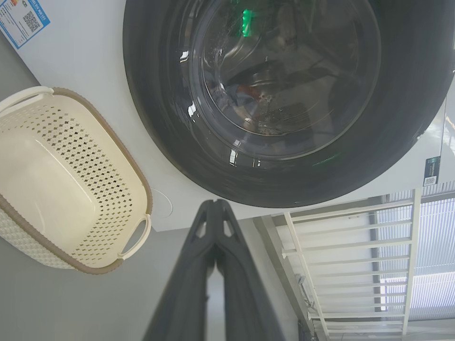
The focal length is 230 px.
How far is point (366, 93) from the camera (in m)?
0.354
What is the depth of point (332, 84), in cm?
37.7
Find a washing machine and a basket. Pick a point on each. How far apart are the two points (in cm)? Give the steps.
Washing machine: at (283, 104), depth ≈ 42.7 cm
Basket: at (47, 179), depth ≈ 44.4 cm
Difference across the image ≈ 47.9 cm
Depth difference = 44.4 - 42.7 = 1.7 cm
Distance = √(difference across the image² + depth difference²) = √(47.9² + 1.7²) = 47.9 cm
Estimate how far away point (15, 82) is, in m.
0.425
